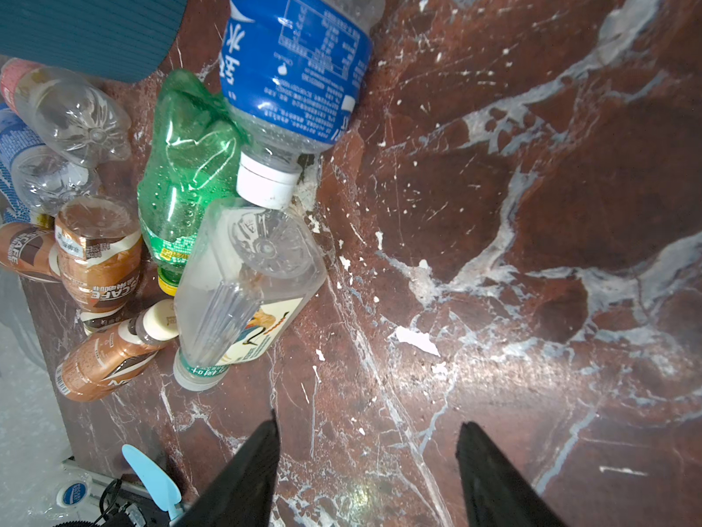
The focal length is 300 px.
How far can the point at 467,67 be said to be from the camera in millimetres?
137

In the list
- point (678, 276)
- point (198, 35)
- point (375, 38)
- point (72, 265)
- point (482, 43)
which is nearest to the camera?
point (678, 276)

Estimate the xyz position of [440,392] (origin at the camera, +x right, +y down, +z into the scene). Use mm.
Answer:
(52, 70, 168)

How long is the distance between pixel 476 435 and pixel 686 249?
4.29 inches

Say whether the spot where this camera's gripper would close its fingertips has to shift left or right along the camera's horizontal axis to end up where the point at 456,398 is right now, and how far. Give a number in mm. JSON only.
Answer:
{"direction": "right", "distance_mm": 56}

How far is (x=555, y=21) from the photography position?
118 mm

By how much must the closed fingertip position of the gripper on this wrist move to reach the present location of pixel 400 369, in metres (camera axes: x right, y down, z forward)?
(0.027, 0.009, 0.086)

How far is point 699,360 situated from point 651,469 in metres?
0.050

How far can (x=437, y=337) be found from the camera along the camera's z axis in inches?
6.47

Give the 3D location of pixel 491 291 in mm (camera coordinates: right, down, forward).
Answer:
(71, 13, 146)

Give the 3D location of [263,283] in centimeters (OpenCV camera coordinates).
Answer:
(-4.1, 0.9, 14.4)

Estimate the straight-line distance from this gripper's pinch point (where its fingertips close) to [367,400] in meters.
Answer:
0.108

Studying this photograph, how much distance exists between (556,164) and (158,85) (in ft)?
0.990

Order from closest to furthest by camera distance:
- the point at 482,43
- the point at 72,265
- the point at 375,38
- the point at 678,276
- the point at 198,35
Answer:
the point at 678,276 < the point at 482,43 < the point at 375,38 < the point at 198,35 < the point at 72,265

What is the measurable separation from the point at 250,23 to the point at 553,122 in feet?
0.425

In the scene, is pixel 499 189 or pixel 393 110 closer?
pixel 499 189

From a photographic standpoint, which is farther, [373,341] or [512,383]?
[373,341]

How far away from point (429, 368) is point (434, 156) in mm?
110

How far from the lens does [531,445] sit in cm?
14.6

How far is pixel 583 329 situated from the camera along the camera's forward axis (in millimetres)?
128

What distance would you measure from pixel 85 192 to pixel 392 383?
0.351 meters

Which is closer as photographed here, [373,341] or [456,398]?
[456,398]

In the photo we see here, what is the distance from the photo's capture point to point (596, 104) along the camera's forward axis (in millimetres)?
115

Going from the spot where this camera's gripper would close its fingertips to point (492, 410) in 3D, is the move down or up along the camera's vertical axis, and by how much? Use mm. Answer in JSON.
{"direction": "down", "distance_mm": 22}

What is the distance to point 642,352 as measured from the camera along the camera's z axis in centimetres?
11.8

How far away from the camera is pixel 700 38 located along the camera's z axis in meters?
0.098

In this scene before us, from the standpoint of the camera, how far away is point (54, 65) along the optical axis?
23.5 centimetres
